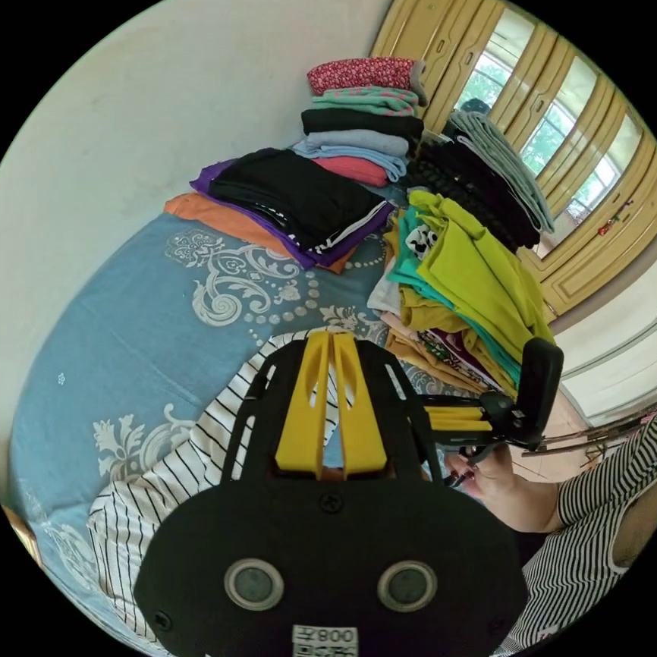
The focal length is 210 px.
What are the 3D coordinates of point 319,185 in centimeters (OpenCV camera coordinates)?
(-2.8, -44.7, 58.4)

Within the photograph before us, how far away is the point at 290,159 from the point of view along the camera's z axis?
621mm

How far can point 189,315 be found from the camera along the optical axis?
45.2 centimetres

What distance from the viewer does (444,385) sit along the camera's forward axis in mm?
502

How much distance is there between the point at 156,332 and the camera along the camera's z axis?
0.416 m

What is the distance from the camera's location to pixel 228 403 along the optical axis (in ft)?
1.273

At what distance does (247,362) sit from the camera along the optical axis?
0.433 metres

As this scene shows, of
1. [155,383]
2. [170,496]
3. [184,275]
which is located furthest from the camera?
[184,275]

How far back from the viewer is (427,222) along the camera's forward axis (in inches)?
16.72

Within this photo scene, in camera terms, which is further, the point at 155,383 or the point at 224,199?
the point at 224,199

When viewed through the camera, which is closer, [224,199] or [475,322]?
[475,322]

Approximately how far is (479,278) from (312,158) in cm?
73.3

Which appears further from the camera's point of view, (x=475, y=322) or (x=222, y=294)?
(x=222, y=294)

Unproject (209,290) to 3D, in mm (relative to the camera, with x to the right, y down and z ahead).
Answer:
(-303, -101, 493)

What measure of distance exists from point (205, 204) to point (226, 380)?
53.4cm

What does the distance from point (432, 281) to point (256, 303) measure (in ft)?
1.302

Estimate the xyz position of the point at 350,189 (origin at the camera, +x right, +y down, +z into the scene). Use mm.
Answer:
(70, -464, 626)

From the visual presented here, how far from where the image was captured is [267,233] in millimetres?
546

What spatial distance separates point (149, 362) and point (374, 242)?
2.422ft

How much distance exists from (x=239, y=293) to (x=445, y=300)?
0.478m

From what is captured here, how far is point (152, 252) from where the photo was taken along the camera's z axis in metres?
0.505

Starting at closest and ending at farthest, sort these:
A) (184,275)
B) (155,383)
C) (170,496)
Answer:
(170,496) < (155,383) < (184,275)

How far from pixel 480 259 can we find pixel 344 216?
0.358m
